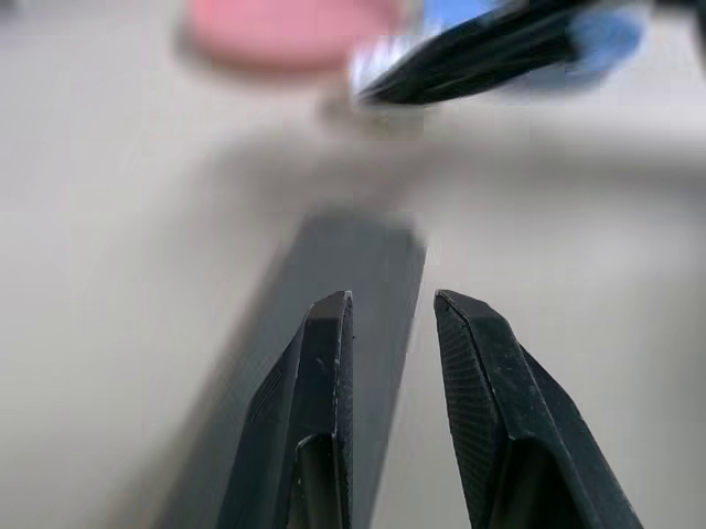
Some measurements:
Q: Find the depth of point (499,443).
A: 60 mm
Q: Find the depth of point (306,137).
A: 295 mm
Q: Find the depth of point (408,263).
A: 217 mm
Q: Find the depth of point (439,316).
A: 97 mm
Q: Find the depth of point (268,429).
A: 63 mm
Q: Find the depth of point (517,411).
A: 61 mm
